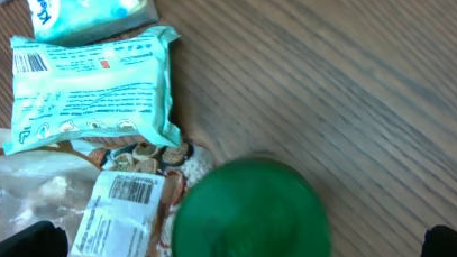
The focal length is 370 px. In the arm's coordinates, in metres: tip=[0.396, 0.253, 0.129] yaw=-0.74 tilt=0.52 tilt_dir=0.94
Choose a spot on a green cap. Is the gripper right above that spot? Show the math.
Green cap: pixel (252, 235)
Spot straight below the gripper: (258, 207)
Offset right in the picture ≈ -0.003 m
Offset up in the picture ≈ -0.010 m
Picture right, in the arm's axes = (cos(yaw), sin(yaw)) = (cos(-0.74), sin(-0.74)) = (0.738, -0.674)
Picture up, in the arm's axes = (-sin(yaw), cos(yaw)) = (0.674, 0.738)
Move = offset right × picture right + offset up × picture up = -0.003 × (0.738, -0.674) + (-0.010) × (0.674, 0.738) = (-0.009, -0.005) m
New position = tip + move = (0.396, 0.253) + (-0.009, -0.005) = (0.387, 0.248) m
Length of the move = √((-0.009)² + (-0.005)²) = 0.010 m
Lined up (within 0.02 m)? 0.010 < 0.02, so yes
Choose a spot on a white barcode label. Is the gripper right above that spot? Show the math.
White barcode label: pixel (117, 219)
Spot straight below the gripper: (258, 207)
Offset right in the picture ≈ -0.080 m
Offset up in the picture ≈ -0.018 m
Picture right, in the arm's axes = (cos(yaw), sin(yaw)) = (cos(-0.74), sin(-0.74)) = (0.738, -0.674)
Picture up, in the arm's axes = (-sin(yaw), cos(yaw)) = (0.674, 0.738)
Move = offset right × picture right + offset up × picture up = -0.080 × (0.738, -0.674) + (-0.018) × (0.674, 0.738) = (-0.071, 0.041) m
New position = tip + move = (0.396, 0.253) + (-0.071, 0.041) = (0.325, 0.294) m
Length of the move = √((-0.071)² + 0.041²) = 0.082 m
Lined up (within 0.02 m)? 0.082 ≥ 0.02, so no
